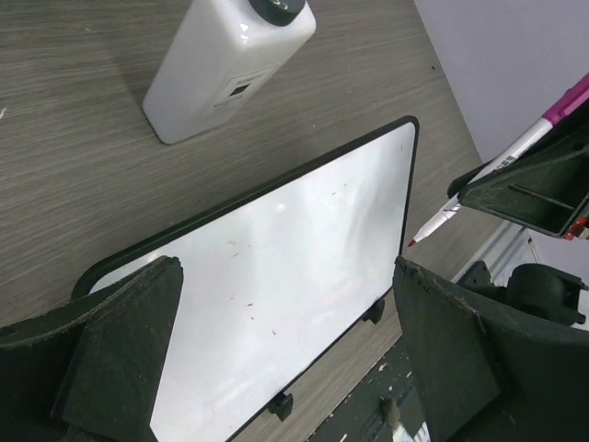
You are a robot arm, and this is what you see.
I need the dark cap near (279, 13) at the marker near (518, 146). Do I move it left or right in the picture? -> right
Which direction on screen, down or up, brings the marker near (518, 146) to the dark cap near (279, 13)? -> up
